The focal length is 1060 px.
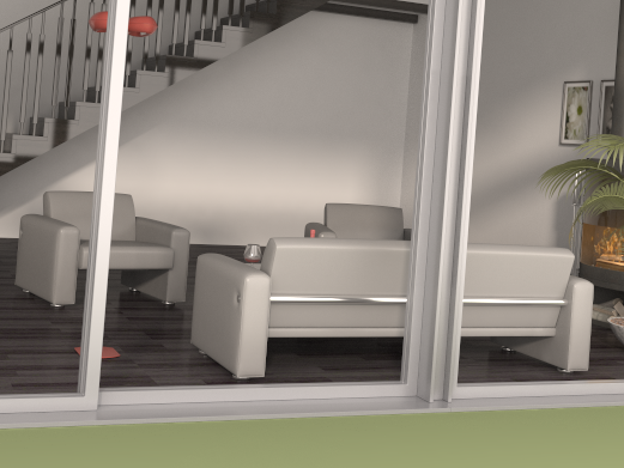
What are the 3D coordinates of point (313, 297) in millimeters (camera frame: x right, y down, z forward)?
(7, 316, 5417)

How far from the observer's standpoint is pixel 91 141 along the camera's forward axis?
11083 mm

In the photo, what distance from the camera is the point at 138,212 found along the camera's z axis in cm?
1136

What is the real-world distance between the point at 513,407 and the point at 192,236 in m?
6.90

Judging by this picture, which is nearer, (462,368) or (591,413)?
(591,413)

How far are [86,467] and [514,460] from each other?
1658 mm

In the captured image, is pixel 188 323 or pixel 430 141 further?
pixel 188 323

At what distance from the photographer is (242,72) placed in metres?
11.6

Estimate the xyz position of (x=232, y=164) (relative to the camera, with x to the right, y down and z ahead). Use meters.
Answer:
(-0.87, -0.77, 11.69)

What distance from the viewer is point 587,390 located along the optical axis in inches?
216

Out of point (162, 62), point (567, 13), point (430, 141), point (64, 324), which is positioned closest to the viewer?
point (430, 141)

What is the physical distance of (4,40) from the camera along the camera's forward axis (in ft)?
34.9

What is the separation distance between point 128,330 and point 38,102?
4.16 metres

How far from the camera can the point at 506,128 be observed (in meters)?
10.5

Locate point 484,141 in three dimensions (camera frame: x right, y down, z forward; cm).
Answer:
(177, -94, 1082)

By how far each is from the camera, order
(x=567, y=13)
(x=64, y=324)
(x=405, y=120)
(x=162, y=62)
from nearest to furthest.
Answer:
(x=64, y=324), (x=567, y=13), (x=162, y=62), (x=405, y=120)

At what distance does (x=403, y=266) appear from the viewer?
5.57 metres

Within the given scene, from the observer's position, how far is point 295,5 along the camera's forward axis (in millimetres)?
10723

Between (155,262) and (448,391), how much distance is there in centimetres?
276

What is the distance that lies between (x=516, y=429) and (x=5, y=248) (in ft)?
21.2

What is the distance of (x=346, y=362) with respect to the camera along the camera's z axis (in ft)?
19.6

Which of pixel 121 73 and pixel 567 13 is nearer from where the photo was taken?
pixel 121 73

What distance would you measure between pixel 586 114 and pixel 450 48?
463cm
